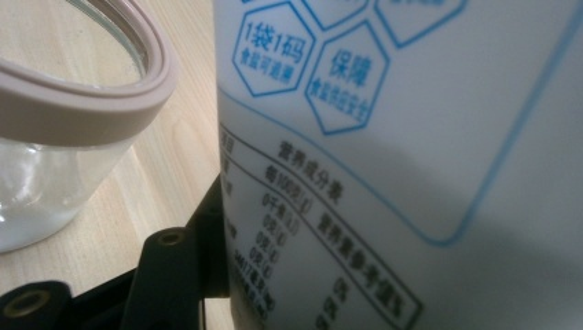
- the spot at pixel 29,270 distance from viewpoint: 12.1 cm.
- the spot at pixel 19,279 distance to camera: 11.7 cm.
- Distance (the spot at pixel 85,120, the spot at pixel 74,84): 0.9 cm.
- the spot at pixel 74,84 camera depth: 7.0 cm.
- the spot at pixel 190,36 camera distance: 31.8 cm.
